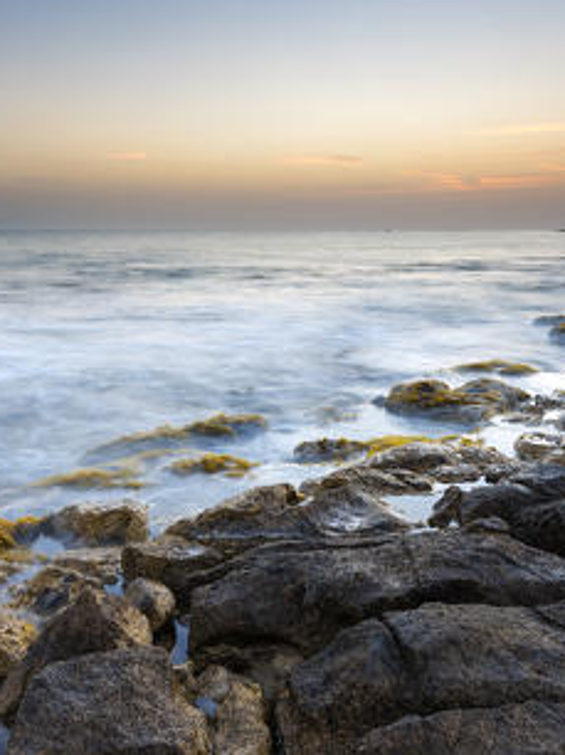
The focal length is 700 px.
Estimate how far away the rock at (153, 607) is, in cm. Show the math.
Edges: (131, 581), (169, 625)
True size ~ 33.1 cm
Apparent size = sqrt((169 - 131)**2 + (625 - 581)**2) = 58 px
Depth = focal length * true size / apparent size = 700 * 33.1 / 58 = 399.5 cm
